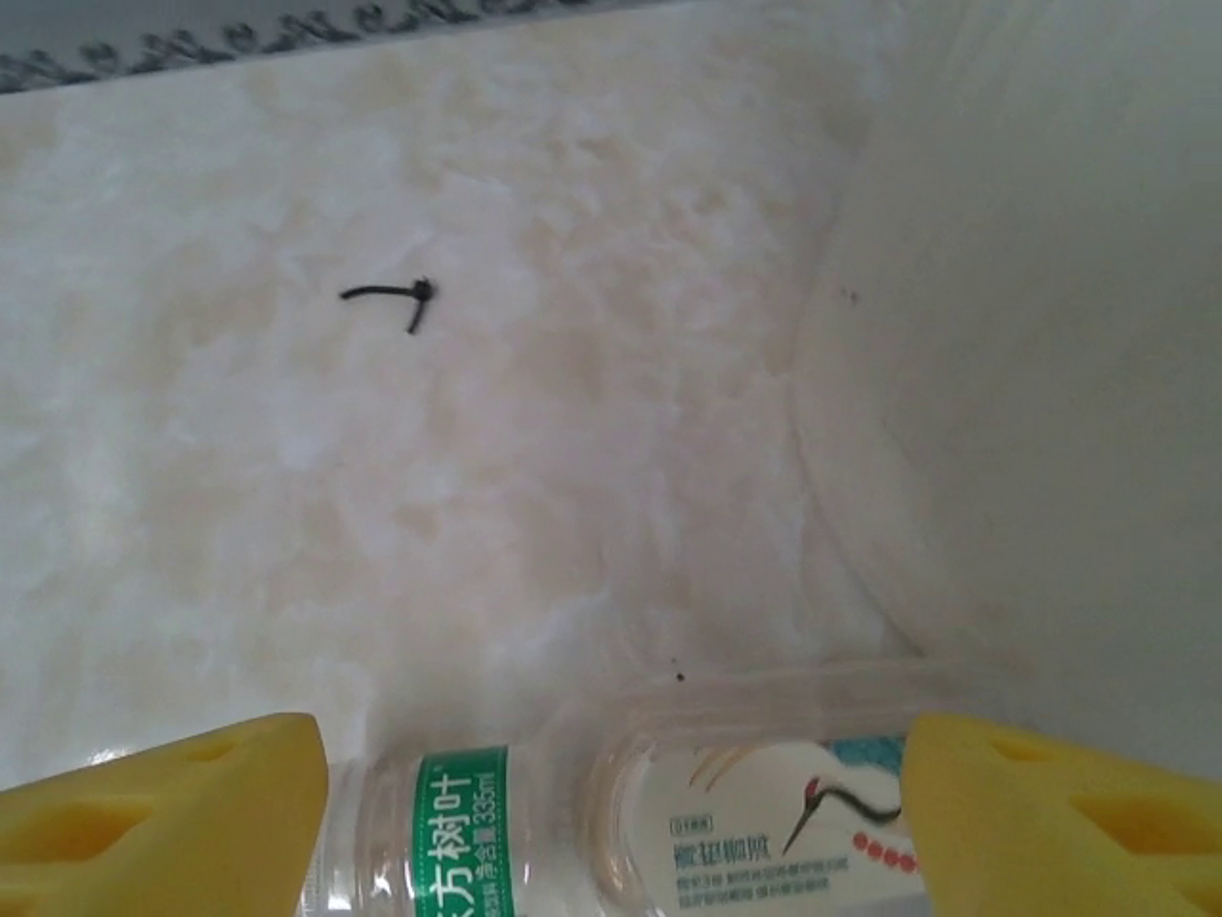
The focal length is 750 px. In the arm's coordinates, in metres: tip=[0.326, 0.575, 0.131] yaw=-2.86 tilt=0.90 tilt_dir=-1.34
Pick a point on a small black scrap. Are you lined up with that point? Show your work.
Small black scrap: at (392, 291)
Spot straight below the gripper: (584, 792)
Error right in the image ≈ -0.066 m
Error up in the image ≈ 0.153 m
Image right, in the arm's axes = (cos(yaw), sin(yaw)) = (cos(-2.86), sin(-2.86)) = (-0.961, -0.278)
Image up, in the arm's axes = (-sin(yaw), cos(yaw)) = (0.278, -0.961)
Move = error right × image right + error up × image up = -0.066 × (-0.961, -0.278) + 0.153 × (0.278, -0.961) = (0.106, -0.129) m
Goal = tip + move = (0.326, 0.575) + (0.106, -0.129) = (0.432, 0.446) m
Distance to move = √(0.106² + (-0.129)²) = 0.167 m
Lined up (within 0.02 m)? 0.167 ≥ 0.02, so no
